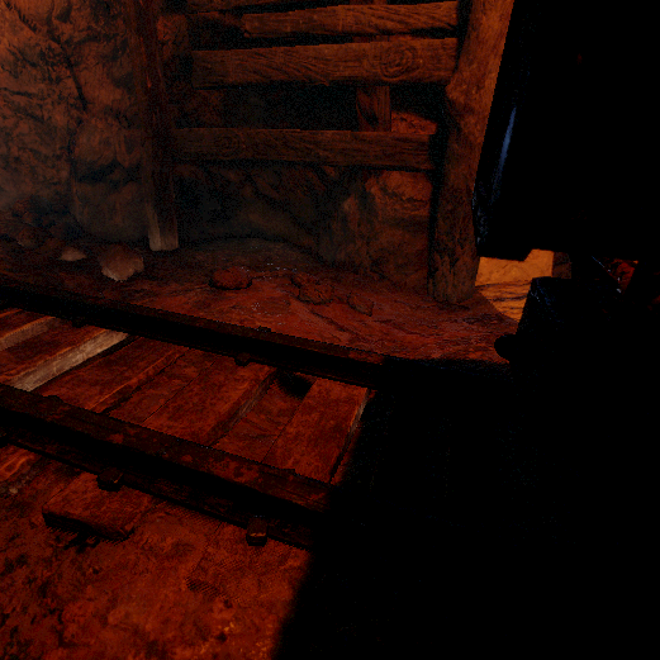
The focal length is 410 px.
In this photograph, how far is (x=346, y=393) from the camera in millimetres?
1470

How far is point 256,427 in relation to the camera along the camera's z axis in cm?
138

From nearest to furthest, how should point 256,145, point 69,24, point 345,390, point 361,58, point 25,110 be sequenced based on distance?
point 345,390 < point 361,58 < point 256,145 < point 69,24 < point 25,110

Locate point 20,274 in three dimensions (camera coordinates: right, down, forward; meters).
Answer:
(-2.20, -0.40, 2.75)

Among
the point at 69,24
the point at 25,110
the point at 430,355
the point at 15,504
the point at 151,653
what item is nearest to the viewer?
the point at 151,653

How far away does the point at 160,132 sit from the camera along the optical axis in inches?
132

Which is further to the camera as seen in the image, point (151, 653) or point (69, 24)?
point (69, 24)

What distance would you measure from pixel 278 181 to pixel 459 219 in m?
1.89

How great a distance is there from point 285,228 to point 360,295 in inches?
67.8

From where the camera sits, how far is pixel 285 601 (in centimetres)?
76

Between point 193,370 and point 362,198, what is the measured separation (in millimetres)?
2216

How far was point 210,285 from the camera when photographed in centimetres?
252

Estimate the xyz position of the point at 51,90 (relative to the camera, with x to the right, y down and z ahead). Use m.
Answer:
(-2.94, -2.52, 4.16)

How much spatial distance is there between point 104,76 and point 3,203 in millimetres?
2440

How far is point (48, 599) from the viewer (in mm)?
768

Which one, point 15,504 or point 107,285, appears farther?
point 107,285

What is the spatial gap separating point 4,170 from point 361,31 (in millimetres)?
4692

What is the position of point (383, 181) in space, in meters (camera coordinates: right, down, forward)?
(0.40, -1.12, 3.16)

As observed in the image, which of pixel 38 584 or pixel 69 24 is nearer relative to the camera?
pixel 38 584

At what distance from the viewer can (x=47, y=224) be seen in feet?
14.0

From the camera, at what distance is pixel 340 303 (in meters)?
2.69

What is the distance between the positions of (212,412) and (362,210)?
241cm

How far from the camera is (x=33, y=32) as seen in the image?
382 centimetres
